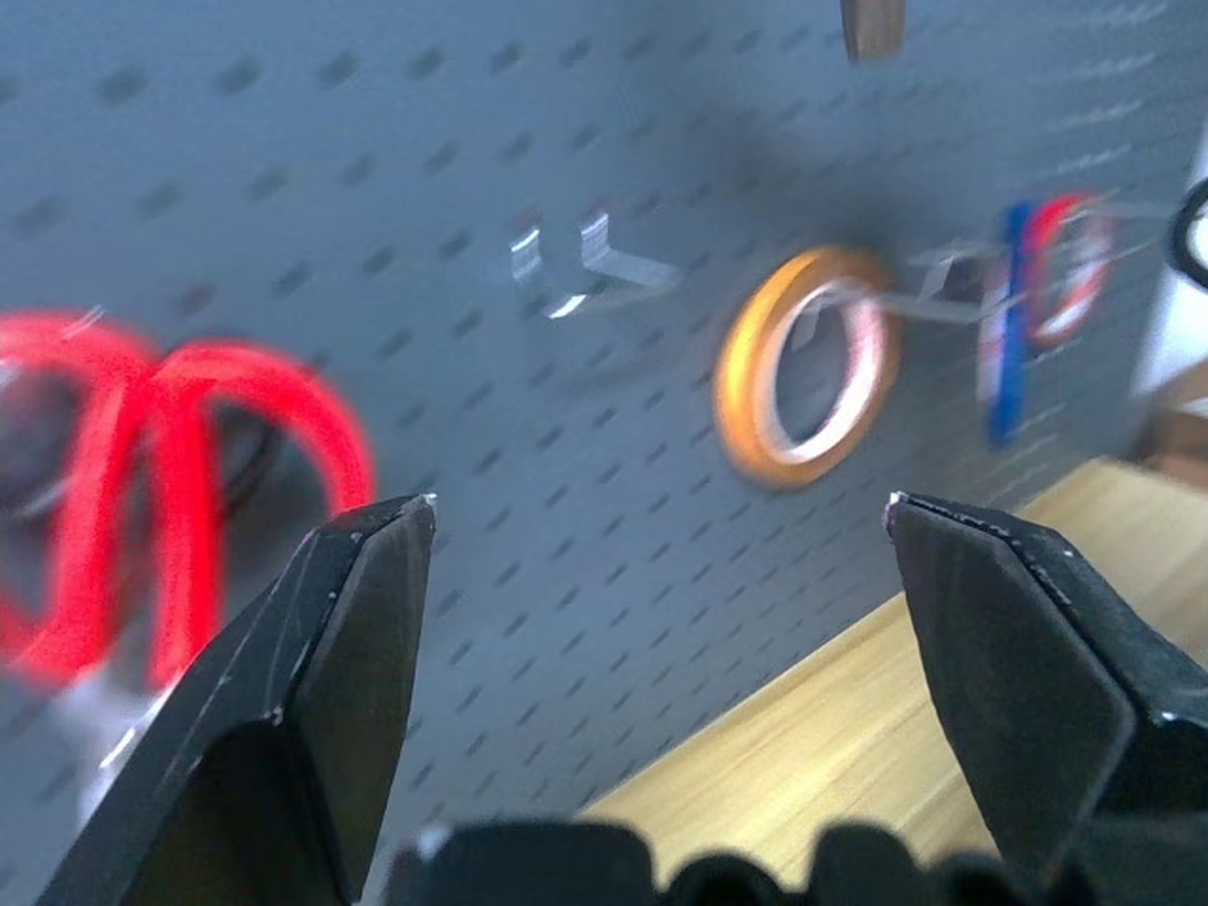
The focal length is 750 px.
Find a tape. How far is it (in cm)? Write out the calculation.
Location: (757, 442)
Opposite edges: (751, 476), (863, 253)
Size in the image = √((863 − 751)² + (476 − 253)²) = 250 px
Physical size ≈ 10.8 cm
Depth = focal length × physical size ÷ size in the image = 750 × 10.8 ÷ 250 = 32.4 cm
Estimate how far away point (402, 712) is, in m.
0.089
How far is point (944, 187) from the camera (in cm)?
34.5
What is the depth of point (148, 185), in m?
0.170
